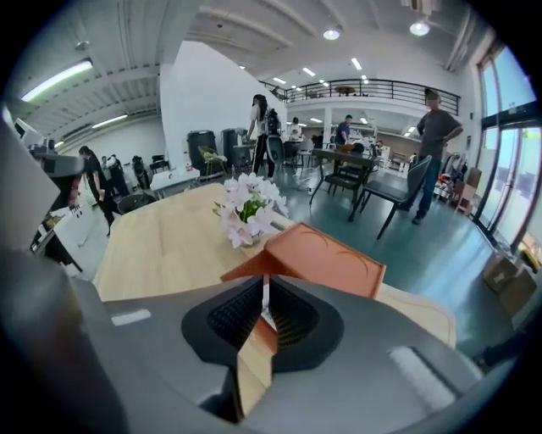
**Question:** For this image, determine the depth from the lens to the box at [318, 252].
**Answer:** 26.4 cm

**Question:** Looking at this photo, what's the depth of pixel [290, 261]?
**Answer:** 24.8 cm

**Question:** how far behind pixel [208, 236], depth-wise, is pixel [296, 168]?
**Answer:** 282.1 cm

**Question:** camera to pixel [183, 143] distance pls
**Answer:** 211.2 cm

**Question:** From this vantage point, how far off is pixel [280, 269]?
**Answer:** 26.2 cm

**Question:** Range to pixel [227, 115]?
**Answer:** 261.8 cm

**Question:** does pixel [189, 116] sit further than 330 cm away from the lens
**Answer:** No

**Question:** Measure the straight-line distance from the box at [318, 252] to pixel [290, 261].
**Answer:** 6.8 cm

